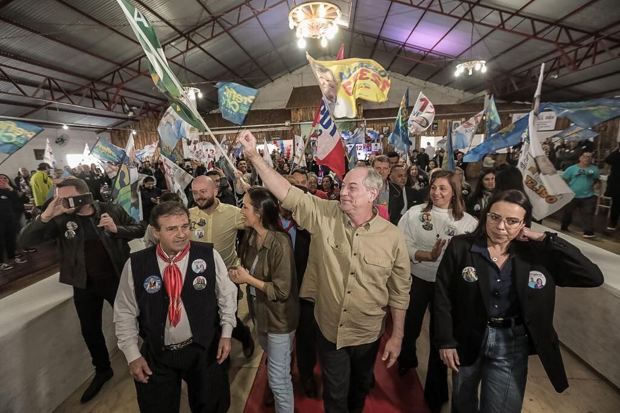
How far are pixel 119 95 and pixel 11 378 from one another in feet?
51.2

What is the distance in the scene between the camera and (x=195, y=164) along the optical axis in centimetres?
982

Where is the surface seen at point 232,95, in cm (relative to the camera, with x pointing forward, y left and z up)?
(390, 107, 153)

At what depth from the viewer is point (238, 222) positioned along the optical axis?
2.92 m

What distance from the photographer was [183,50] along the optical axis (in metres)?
12.0

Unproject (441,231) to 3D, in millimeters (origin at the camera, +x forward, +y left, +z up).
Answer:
(2504, -1164, -220)

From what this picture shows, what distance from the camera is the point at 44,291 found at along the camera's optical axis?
2.89 meters

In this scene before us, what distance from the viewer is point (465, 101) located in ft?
58.6

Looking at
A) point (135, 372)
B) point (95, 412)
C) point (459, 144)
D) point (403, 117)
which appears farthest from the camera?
point (459, 144)

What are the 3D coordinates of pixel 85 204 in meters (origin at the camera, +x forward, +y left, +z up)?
(2.42, 1.92, 0.02)

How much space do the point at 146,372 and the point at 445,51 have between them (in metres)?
16.4

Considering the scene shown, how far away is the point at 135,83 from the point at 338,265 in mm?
15662

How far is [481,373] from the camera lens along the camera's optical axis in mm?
1861

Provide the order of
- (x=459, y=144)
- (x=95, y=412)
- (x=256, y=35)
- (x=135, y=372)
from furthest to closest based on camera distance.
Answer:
(x=256, y=35), (x=459, y=144), (x=95, y=412), (x=135, y=372)

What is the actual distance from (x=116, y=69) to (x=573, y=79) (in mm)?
19381

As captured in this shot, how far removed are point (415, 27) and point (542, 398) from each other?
13672mm

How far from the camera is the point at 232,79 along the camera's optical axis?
17.1 meters

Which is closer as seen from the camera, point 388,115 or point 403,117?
point 403,117

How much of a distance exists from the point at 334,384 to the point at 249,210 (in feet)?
4.49

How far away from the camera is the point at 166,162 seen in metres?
4.50

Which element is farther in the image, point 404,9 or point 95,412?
point 404,9

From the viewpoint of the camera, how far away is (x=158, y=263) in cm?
181

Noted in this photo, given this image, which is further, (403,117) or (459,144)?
(459,144)
